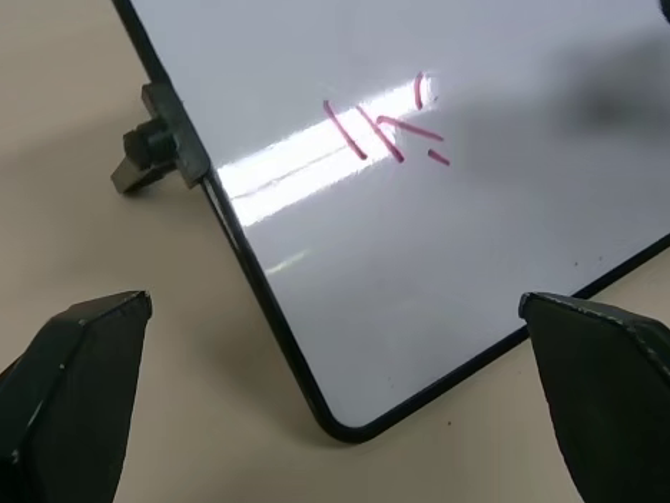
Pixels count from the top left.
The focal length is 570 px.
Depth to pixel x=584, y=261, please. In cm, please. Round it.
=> 20
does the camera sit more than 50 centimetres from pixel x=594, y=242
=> No.
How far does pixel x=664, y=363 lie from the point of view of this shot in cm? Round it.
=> 7
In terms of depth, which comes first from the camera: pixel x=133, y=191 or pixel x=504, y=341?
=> pixel x=504, y=341
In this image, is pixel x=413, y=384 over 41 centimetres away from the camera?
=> No.
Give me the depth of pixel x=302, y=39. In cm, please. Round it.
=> 19
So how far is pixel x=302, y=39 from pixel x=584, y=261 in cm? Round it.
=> 12
